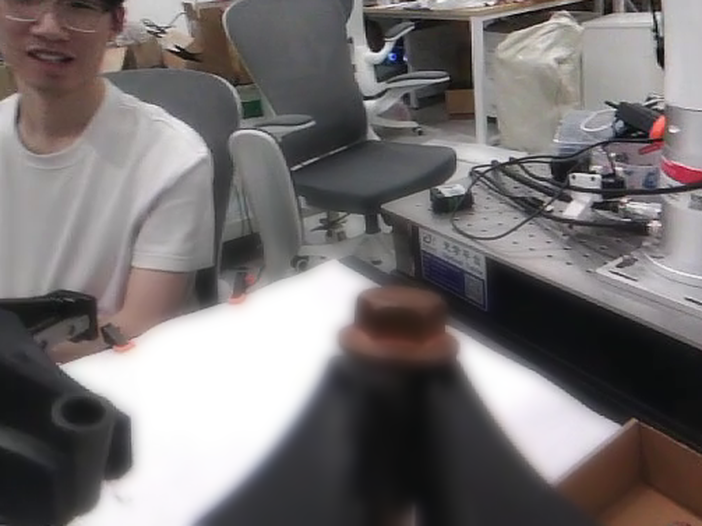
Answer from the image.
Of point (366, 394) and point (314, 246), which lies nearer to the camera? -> Point (366, 394)
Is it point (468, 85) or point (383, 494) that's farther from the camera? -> Point (468, 85)
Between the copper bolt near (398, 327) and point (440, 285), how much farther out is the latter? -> 66.3 centimetres
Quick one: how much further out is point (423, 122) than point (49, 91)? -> 248.1 centimetres
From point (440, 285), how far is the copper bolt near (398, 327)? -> 67.0 centimetres
